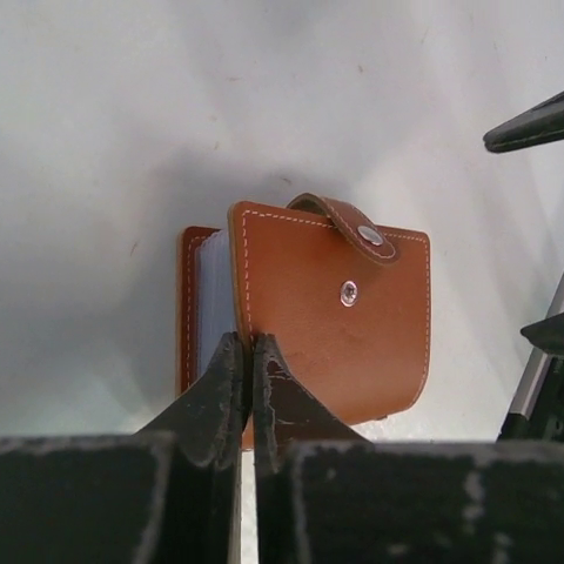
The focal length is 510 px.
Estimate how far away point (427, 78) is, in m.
0.265
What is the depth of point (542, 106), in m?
0.131
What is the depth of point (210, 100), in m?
0.173
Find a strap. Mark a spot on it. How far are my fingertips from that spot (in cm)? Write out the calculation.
Where the fingertips would meet: at (249, 344), depth ≈ 14.9 cm
Strap: at (350, 222), depth ≈ 16.9 cm
Forward = object depth - fingertip depth = 16.9 - 14.9 = 2.0 cm
Right of the fingertips ≈ 3.3 cm
Down from the fingertips ≈ -3.8 cm
Straight-line distance = √(forward² + right² + down²) = √(2.0² + 3.3² + (-3.8)²) = 5.4 cm
